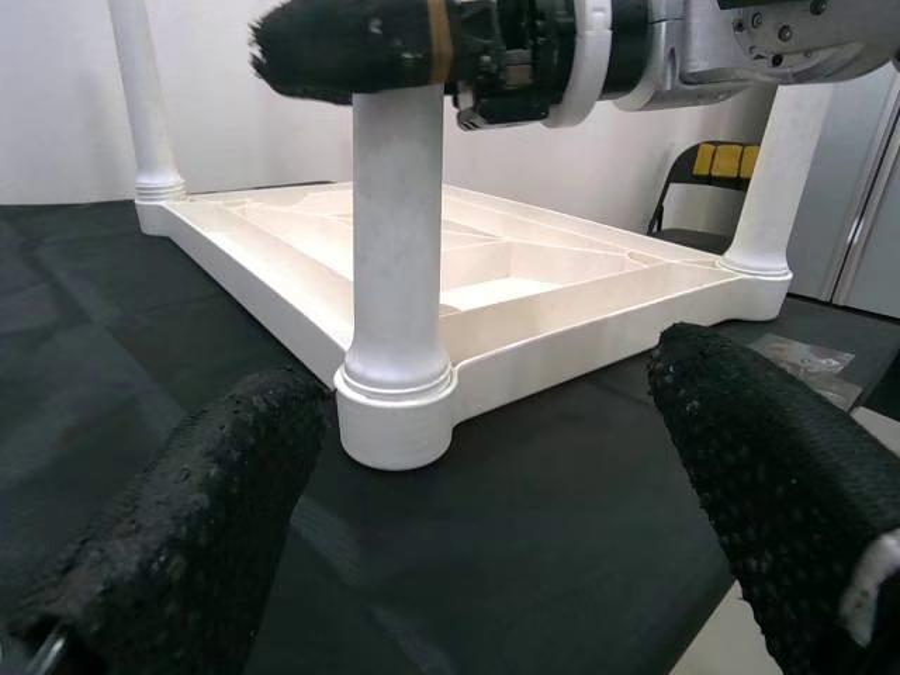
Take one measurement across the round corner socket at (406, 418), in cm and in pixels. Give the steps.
True size ≈ 4.5 cm
Endpoints: (339, 418), (452, 419)
Apparent size = √((452 - 339)² + (419 - 418)²) = 113 px
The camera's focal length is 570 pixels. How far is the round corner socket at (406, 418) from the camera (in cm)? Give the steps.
Distance = focal length × true size / apparent size = 570 × 4.5 / 113 = 22.7 cm
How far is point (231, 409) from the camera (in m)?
0.075
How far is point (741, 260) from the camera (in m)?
0.412
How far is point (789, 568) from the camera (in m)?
0.064
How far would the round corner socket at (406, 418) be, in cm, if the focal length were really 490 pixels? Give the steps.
Distance = focal length × true size / apparent size = 490 × 4.5 / 113 = 19.5 cm
